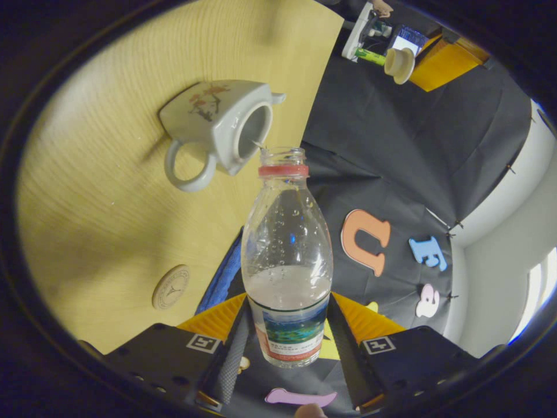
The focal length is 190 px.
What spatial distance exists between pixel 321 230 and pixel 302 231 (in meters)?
0.012

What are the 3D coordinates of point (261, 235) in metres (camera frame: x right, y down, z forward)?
(-0.009, 0.016, 0.098)

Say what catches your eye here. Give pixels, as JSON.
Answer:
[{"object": "lid", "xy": [399, 64]}, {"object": "open teapot", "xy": [221, 125]}, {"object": "tipped water bottle", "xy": [286, 261]}]

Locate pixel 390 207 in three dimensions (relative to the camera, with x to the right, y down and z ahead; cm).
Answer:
(63.6, -1.3, 92.5)

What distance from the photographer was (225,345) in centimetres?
6.3

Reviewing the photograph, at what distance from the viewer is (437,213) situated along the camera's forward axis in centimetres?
103.9

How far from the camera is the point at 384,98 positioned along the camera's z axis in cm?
80.0

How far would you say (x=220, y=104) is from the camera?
0.292 feet

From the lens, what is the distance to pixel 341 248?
710 millimetres

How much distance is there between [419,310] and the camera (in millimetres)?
619

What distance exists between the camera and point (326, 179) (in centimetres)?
93.7

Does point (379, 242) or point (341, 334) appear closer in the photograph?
point (341, 334)

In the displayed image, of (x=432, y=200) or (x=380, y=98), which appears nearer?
(x=380, y=98)

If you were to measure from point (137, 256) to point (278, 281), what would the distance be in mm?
178

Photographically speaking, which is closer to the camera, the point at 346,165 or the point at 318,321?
the point at 318,321

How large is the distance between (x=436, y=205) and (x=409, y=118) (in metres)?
0.725

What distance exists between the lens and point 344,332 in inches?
3.03

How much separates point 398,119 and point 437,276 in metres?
1.134
